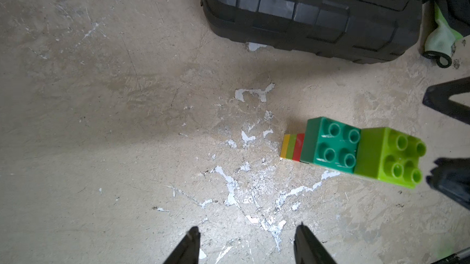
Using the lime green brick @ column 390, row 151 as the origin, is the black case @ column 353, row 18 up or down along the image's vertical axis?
Up.
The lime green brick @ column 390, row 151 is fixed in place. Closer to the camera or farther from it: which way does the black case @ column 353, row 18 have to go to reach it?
Closer.
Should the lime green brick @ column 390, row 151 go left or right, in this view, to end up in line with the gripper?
Left.
